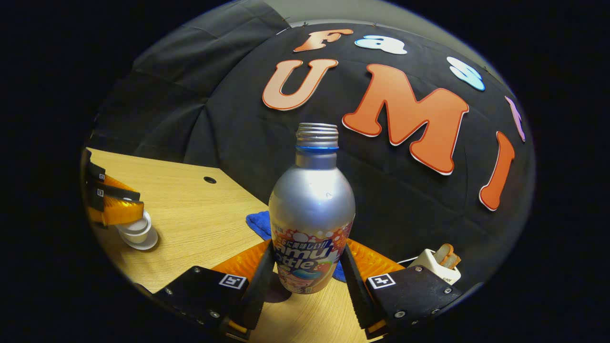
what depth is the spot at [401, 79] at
31.5 cm
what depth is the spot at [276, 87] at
51.7 cm
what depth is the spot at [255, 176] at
55.3 cm
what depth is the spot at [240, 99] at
58.1 cm
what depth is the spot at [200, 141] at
63.7 cm
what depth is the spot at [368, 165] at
39.0 cm
